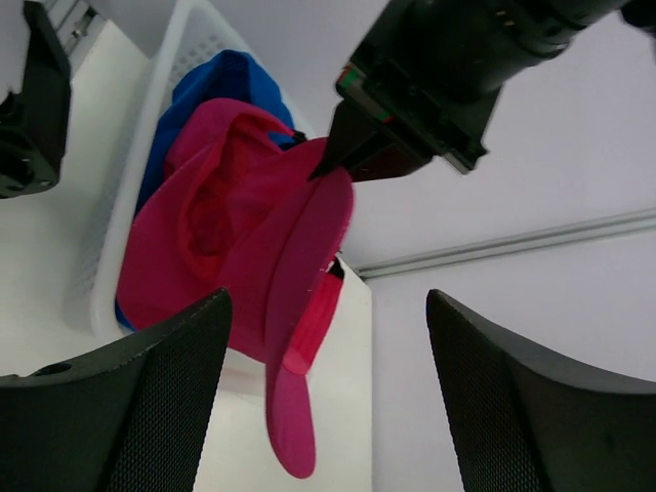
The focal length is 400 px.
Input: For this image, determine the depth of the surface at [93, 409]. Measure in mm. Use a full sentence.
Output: In this image, the depth of the surface at [93, 409] is roughly 65 mm.
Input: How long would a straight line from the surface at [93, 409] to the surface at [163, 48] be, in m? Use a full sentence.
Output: The vector from the surface at [93, 409] to the surface at [163, 48] has a length of 0.328 m.
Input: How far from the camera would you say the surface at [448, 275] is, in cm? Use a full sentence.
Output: The depth of the surface at [448, 275] is 86.4 cm.
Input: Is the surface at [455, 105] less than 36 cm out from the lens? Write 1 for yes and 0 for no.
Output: 1
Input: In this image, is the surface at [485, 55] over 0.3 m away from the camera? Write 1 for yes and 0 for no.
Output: 0
